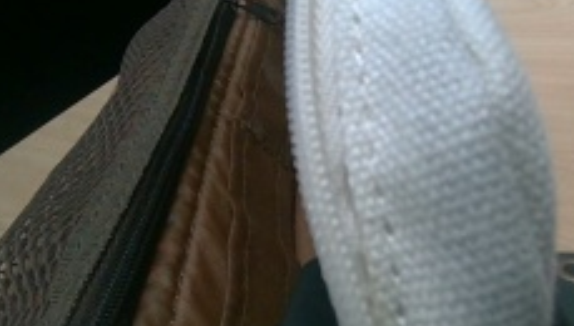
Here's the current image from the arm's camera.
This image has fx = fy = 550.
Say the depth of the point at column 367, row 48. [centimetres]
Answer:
6.7 centimetres
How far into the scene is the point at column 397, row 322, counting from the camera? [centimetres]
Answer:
6.0 centimetres
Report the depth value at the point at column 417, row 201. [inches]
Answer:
2.4 inches
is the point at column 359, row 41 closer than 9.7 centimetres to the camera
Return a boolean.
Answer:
True
